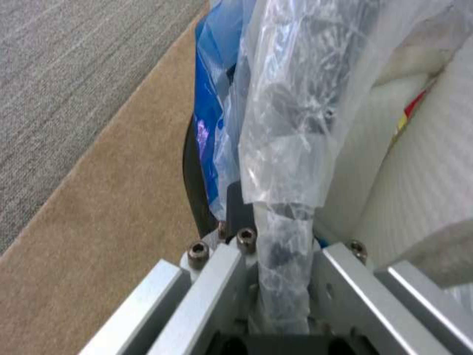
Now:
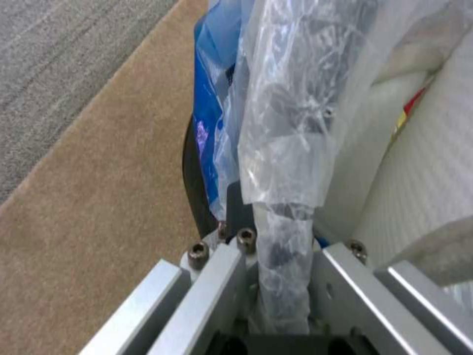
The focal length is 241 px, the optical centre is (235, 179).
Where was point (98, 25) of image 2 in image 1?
[121, 50]
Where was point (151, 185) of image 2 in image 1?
[171, 173]
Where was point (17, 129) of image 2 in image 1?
[62, 132]
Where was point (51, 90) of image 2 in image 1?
[87, 102]
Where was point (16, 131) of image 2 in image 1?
[61, 134]
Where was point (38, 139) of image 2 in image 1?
[79, 139]
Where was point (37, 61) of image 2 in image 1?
[74, 79]
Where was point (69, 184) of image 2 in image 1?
[107, 173]
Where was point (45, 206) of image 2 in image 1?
[89, 189]
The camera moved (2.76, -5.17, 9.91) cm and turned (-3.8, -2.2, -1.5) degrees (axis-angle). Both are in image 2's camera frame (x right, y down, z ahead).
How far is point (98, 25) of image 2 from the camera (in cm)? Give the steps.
Same point in image 1: (121, 50)
Lens distortion: small, but non-square pixels can throw off triangulation
Depth by eye ~ 50.1 cm
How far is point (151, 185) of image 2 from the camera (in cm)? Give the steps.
Same point in image 1: (171, 173)
Lens distortion: small
With the camera's turn undone = (171, 173) rotated by (3.8, 2.2, 1.5) degrees = (181, 156)
Shift in x = 181 - 151 = 30 px
Pixels from centre = 181 - 235 = -54 px
Depth = (focal length * move right - pixels from centre * move ahead) / shift = (241 * 2.76 - (-54) * 9.91) / 30 = (665.16 - (-535.14)) / 30 = 1200.3 / 30 = 40.0 cm
